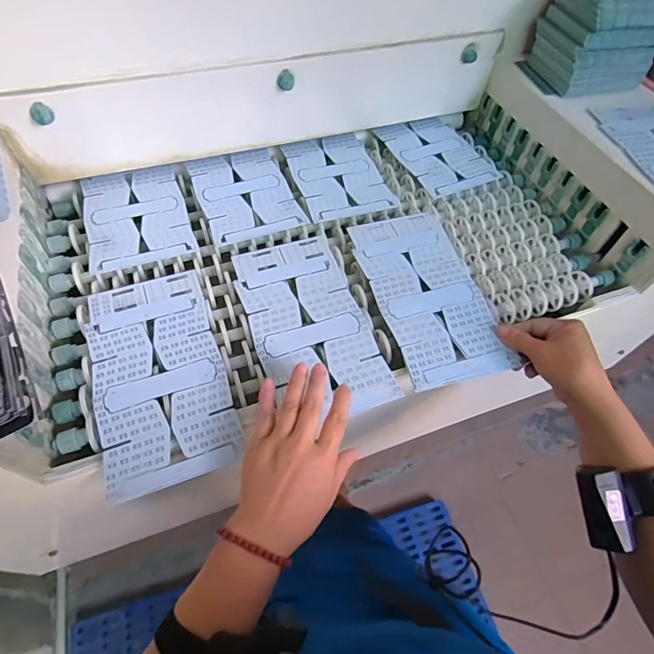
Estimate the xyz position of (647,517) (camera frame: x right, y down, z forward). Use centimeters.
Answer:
(28.3, 16.8, 37.8)

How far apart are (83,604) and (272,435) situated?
116.9 centimetres

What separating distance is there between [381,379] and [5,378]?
0.331 meters

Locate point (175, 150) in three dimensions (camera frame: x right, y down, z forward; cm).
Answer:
(-21.6, -25.2, 60.8)

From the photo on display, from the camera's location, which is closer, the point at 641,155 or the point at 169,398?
the point at 169,398

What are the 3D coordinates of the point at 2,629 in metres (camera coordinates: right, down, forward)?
(-0.706, 0.657, 0.928)

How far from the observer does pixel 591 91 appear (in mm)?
611

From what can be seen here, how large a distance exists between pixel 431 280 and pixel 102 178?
48.7 cm

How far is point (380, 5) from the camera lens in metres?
0.831

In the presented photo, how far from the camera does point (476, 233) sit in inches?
23.96

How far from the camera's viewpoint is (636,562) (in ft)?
1.234

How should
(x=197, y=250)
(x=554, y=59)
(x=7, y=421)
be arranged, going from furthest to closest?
1. (x=554, y=59)
2. (x=197, y=250)
3. (x=7, y=421)

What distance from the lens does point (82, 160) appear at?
575 mm

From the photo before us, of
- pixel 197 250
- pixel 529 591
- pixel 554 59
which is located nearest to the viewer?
pixel 197 250

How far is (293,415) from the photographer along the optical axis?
38.1cm

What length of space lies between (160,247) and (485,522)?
1217 mm

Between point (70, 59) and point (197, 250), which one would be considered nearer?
point (197, 250)

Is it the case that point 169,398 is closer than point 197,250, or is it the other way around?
point 169,398

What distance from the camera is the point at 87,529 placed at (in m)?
0.583

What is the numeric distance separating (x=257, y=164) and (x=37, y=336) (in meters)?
0.381

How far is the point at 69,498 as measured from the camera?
1.901 ft

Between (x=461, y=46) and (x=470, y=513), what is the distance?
1207mm

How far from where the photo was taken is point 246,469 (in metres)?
0.366
